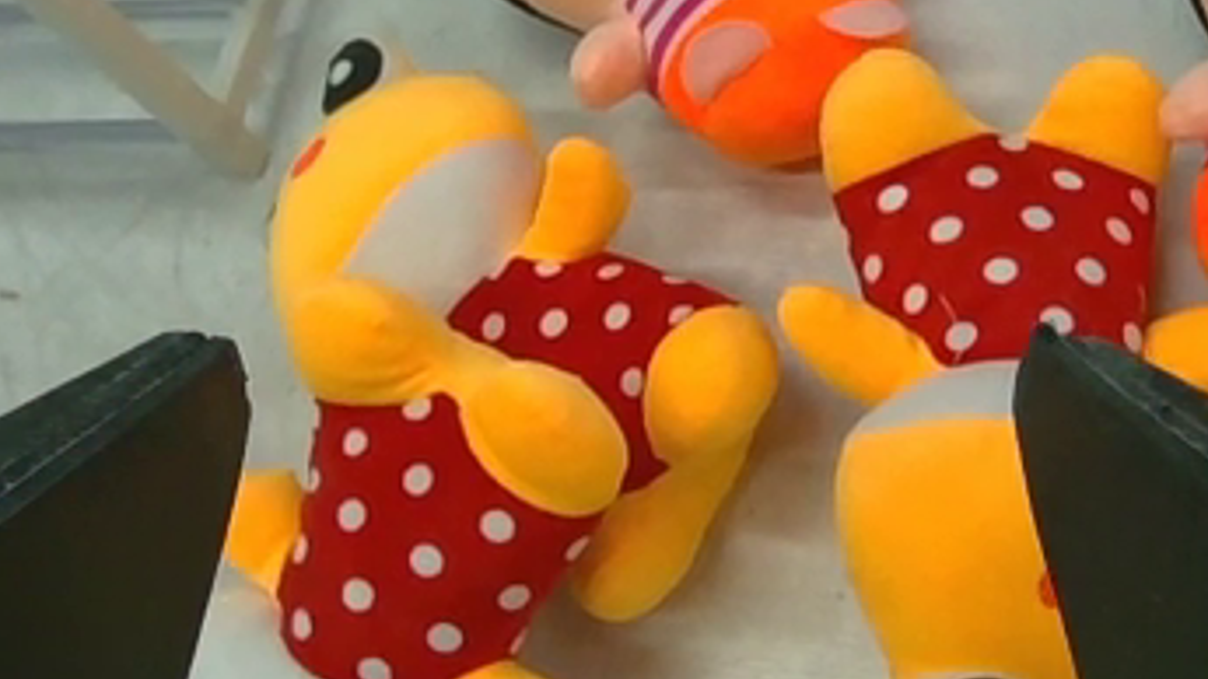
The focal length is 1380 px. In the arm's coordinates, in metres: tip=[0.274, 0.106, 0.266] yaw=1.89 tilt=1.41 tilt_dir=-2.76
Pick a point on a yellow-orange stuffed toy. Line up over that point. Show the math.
Yellow-orange stuffed toy: at (992, 243)
Going straight down, the gripper lands at: (901, 672)
Gap right in the picture ≈ 0.033 m
Gap up in the picture ≈ 0.109 m
Picture right, in the arm's axes = (cos(yaw), sin(yaw)) = (cos(1.89), sin(1.89)) = (-0.314, 0.949)
Picture up, in the arm's axes = (-sin(yaw), cos(yaw)) = (-0.949, -0.314)
Move = gap right · picture right + gap up · picture up = 0.033 · (-0.314, 0.949) + 0.109 · (-0.949, -0.314) = (-0.114, -0.003) m
Target = tip + move = (0.274, 0.106) + (-0.114, -0.003) = (0.160, 0.103) m
Length of the move = √((-0.114)² + (-0.003)²) = 0.114 m
Lined up before the move (within 0.02 m)? 0.114 ≥ 0.02, so no
